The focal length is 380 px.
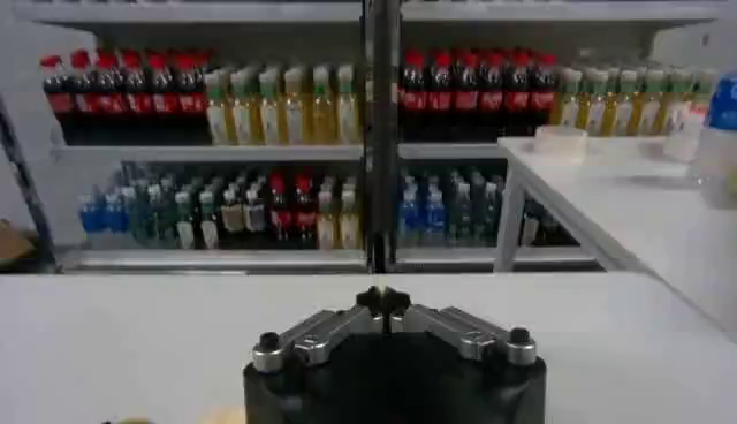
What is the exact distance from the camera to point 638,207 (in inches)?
20.96

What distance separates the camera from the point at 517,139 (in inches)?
34.71

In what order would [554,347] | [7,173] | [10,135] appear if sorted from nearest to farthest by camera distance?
1. [554,347]
2. [10,135]
3. [7,173]

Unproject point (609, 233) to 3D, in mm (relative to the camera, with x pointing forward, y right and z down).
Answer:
(461, 288, 17)

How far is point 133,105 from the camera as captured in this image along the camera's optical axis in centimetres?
103.7

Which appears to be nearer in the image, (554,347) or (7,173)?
(554,347)

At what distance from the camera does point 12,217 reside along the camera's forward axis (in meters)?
1.827

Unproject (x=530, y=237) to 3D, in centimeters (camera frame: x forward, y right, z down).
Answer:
(118.2, 48.7, 5.7)

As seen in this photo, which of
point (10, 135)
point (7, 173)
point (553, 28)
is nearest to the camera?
point (10, 135)

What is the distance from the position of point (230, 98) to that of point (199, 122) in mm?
120

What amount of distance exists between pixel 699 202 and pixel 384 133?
2.135 ft

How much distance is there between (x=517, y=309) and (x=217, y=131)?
98.9cm

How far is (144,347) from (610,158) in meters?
0.821

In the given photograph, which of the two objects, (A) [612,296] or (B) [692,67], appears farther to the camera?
(B) [692,67]

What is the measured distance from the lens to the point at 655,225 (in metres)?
0.481

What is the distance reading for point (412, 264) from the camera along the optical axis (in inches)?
44.37

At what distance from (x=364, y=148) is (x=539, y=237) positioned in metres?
0.620

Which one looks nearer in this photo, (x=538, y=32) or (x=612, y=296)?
(x=612, y=296)

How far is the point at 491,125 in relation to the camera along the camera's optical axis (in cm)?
108.1

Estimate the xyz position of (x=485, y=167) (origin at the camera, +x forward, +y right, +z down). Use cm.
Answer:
(125.8, 37.0, -17.1)

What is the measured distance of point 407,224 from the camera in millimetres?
1154

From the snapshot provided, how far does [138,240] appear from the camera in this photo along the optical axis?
46.31 inches

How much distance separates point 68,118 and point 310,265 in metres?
0.795
